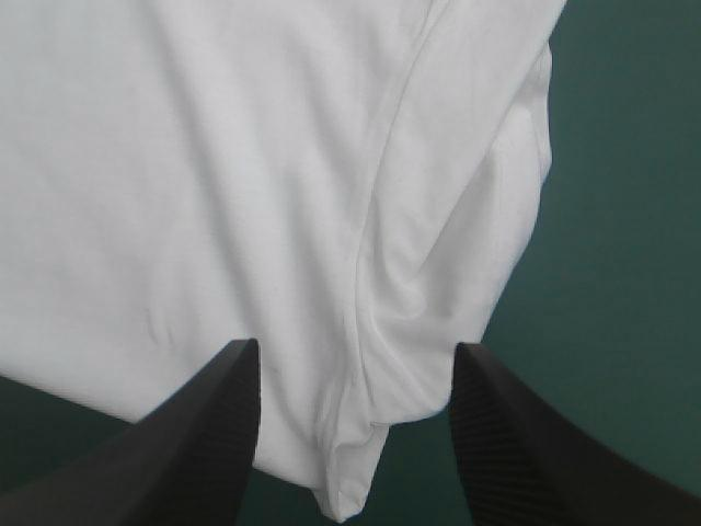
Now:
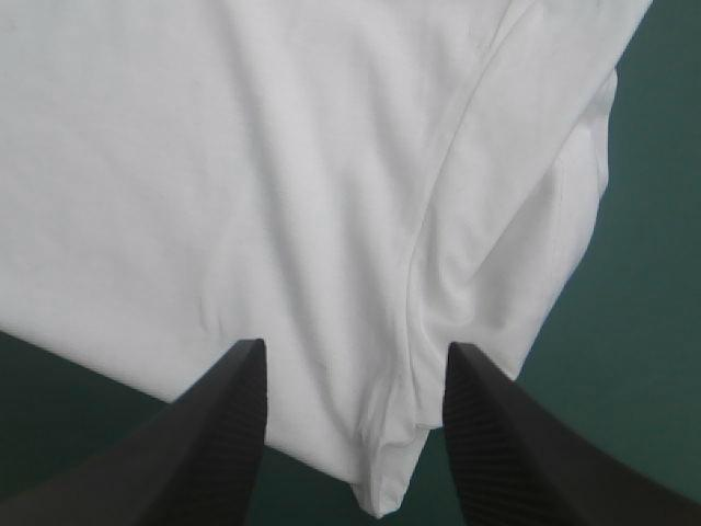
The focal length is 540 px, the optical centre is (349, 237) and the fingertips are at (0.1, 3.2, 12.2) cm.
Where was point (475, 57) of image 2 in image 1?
[407, 44]
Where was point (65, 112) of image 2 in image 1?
out of view
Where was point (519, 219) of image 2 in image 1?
[462, 206]
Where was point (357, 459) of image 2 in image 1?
[315, 463]
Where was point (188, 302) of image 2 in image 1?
[136, 314]
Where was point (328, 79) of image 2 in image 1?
[263, 77]
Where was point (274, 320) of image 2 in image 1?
[224, 326]
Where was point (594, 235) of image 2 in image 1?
[539, 218]
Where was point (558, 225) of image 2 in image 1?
[501, 209]
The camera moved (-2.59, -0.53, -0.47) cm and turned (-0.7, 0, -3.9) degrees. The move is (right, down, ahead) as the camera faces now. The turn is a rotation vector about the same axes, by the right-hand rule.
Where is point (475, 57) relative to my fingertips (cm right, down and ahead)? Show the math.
Match in image 1: (407, 44)
Lens distortion: small
With the camera's turn undone = (407, 44) rotated by (0.7, 0, 3.9) degrees = (421, 41)
Shift in x = 421 - 475 = -54 px
Pixels from centre = 421 - 349 = 72 px
Depth = (focal length * move right - pixels from centre * move ahead) / shift = (540 * (-2.59) - 72 * (-0.47)) / (-54) = (-1398.6 - (-33.84)) / (-54) = -1364.76 / (-54) = 25.3 cm
Right of the camera = (x - centre x) * depth / focal length = (475 - 349) * 25.3 / 540 = 5.9 cm
Down from the camera = (y - centre y) * depth / focal length = (57 - 237) * 25.3 / 540 = -8.4 cm
From the fingertips = (right, down, depth) - fingertips = (5.9, -8.4, 25.3) - (0.1, 3.2, 12.2) = (5.8, -11.6, 13.1) cm
Would closing now pinch that exact spot? no
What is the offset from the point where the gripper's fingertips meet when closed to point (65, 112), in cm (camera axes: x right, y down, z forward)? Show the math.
Match in image 1: out of view, so can't triangulate
Estimated depth: about 27.7 cm
Right of the camera: about -14.4 cm
Down from the camera: about -6.3 cm
From the fingertips = (right, down, depth) - fingertips = (-14.4, -6.3, 27.7) - (0.1, 3.2, 12.2) = (-14.5, -9.5, 15.5) cm
Would closing now pinch that exact spot? no
